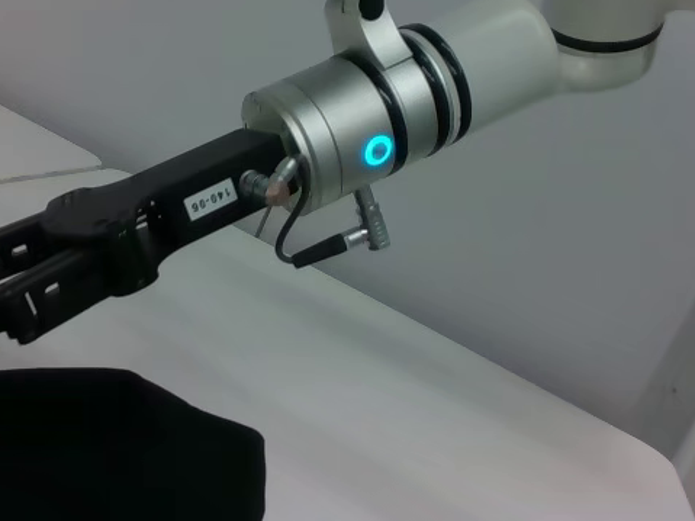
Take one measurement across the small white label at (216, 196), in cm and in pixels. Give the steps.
Physical size ≈ 2.3 cm
Endpoints: (187, 210), (233, 189)
Apparent size = √((233 − 187)² + (210 − 189)²) = 51 px
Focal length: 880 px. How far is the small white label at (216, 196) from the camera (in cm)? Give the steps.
Depth = focal length × physical size / apparent size = 880 × 2.3 / 51 = 39.7 cm
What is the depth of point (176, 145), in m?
0.925
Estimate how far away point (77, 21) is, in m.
0.940
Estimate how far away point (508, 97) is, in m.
0.448
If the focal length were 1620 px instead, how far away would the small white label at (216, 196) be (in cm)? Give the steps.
Depth = focal length × physical size / apparent size = 1620 × 2.3 / 51 = 73.1 cm
